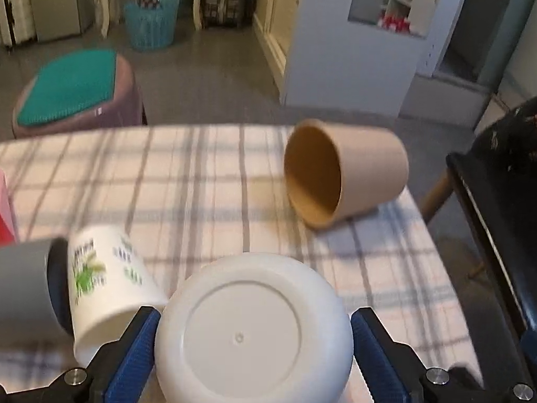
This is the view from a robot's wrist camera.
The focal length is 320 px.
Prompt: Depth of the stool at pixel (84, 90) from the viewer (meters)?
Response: That's 0.495 m.

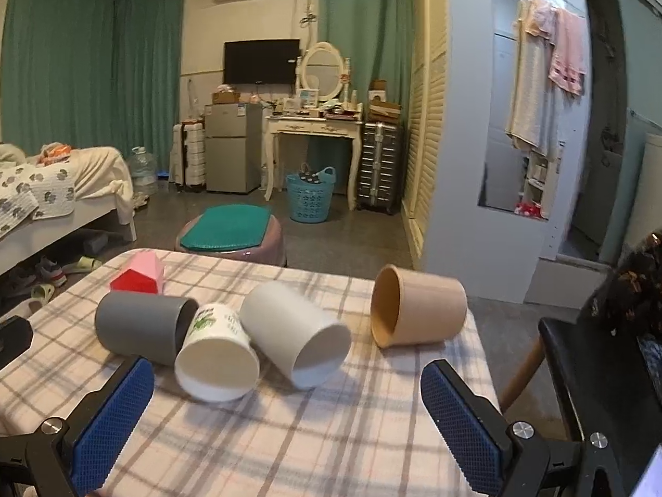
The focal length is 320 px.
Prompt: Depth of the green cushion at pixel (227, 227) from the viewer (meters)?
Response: That's 0.777 m.

